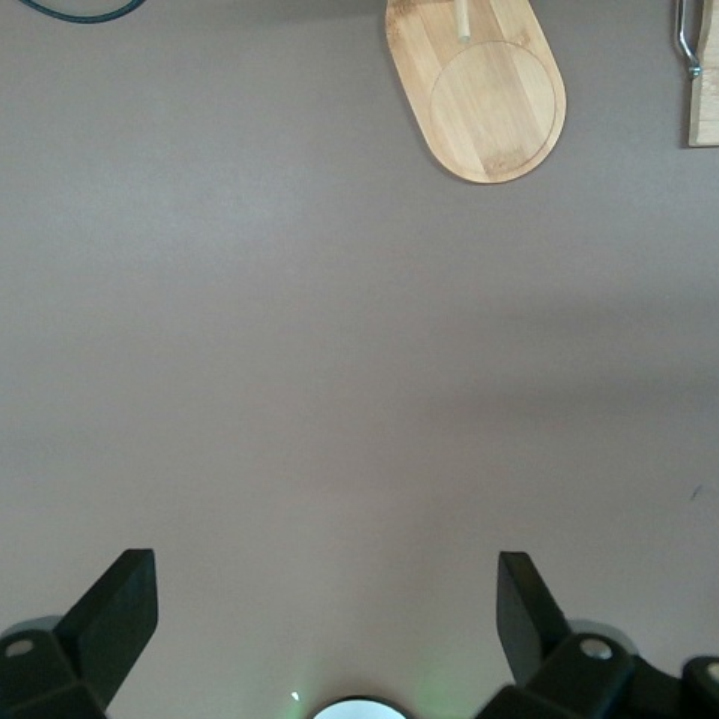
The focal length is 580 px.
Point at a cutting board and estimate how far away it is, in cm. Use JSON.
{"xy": [486, 96], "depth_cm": 55.0}
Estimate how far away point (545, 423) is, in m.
0.620
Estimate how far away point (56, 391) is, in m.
0.636
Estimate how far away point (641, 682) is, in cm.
10.1
